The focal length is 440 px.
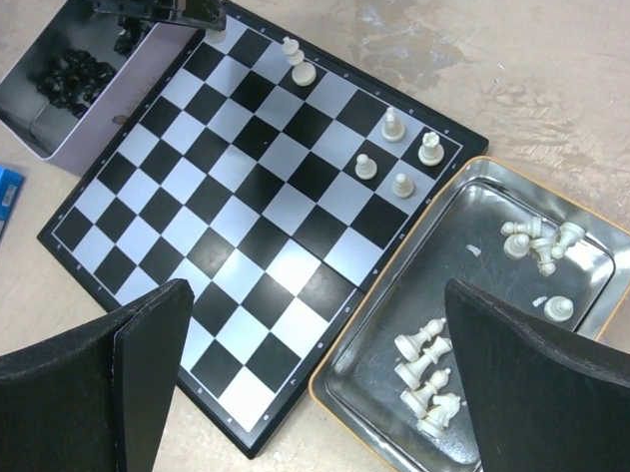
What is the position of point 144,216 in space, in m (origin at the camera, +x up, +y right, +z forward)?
(0.017, -0.145, 0.370)

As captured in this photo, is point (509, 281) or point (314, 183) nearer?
point (509, 281)

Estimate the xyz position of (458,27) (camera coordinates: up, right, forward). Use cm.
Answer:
(17.1, 11.8, 35.5)

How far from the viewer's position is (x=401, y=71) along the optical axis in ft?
1.177

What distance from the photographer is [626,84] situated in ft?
1.014

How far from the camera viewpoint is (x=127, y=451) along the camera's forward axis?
10.1 cm

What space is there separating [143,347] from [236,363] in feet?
0.719

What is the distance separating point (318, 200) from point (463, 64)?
0.526ft

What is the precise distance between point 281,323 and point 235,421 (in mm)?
76

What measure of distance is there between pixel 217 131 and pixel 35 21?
1.006 ft

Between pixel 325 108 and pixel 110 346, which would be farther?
pixel 325 108

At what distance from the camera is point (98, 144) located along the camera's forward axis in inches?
15.60

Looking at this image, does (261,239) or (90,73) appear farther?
(90,73)

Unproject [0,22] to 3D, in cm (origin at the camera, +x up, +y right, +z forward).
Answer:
(25.0, -36.8, 51.1)

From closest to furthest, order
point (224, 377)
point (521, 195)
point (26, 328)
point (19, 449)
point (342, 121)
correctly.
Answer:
point (19, 449) → point (521, 195) → point (224, 377) → point (342, 121) → point (26, 328)

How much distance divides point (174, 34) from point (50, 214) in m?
0.208

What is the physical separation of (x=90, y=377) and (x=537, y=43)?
37.5 cm

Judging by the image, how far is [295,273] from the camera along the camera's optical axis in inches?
12.70

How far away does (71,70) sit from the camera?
1.450 ft

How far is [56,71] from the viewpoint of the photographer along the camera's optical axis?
43.7cm

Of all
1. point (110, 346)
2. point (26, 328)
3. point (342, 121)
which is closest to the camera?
point (110, 346)

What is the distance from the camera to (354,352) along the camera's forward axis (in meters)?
0.303

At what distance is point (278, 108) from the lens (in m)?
0.361
